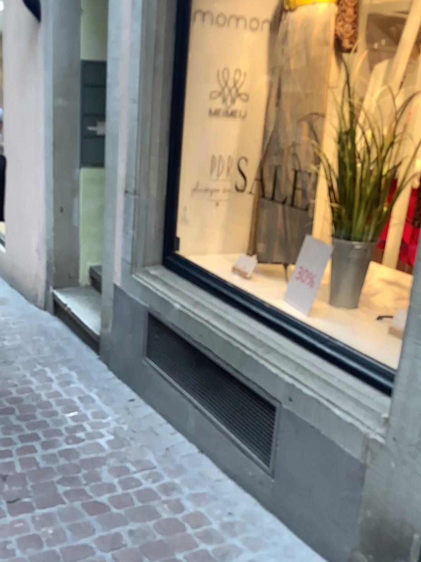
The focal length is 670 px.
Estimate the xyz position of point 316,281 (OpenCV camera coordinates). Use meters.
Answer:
(0.49, 0.00, 3.12)

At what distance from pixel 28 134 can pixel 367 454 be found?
363cm

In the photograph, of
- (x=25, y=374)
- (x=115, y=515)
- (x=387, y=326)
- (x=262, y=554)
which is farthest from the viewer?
(x=25, y=374)

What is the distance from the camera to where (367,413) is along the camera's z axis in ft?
6.62

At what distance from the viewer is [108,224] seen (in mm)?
3653

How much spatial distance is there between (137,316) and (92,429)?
0.62 metres

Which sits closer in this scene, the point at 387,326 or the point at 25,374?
the point at 387,326

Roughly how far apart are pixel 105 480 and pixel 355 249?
137 centimetres

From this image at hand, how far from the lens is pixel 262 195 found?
3208 mm

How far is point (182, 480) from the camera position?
2.64 metres

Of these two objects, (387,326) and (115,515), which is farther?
(387,326)

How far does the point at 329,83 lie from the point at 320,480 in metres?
1.58

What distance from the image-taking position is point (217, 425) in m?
2.76

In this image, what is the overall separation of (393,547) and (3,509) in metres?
1.35

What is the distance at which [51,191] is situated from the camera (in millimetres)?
4582

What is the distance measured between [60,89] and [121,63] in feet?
4.63

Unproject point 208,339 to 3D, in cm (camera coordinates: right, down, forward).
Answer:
(-1, 24, 278)

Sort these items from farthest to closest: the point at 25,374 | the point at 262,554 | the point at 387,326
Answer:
the point at 25,374 → the point at 387,326 → the point at 262,554

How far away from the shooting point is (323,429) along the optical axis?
214cm

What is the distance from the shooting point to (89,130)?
4.56 m

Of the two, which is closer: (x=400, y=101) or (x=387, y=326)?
(x=387, y=326)

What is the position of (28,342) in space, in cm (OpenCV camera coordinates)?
(-113, 38, 411)

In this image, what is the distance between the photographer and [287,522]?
2341mm
